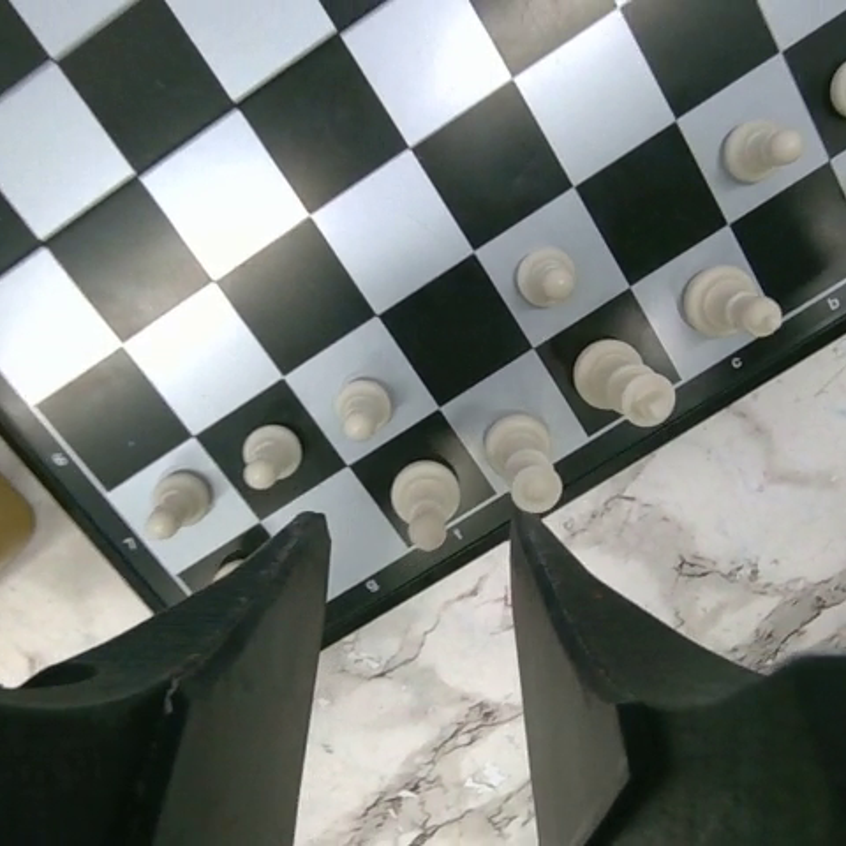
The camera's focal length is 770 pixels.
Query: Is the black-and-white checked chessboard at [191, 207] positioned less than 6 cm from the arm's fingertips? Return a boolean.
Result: false
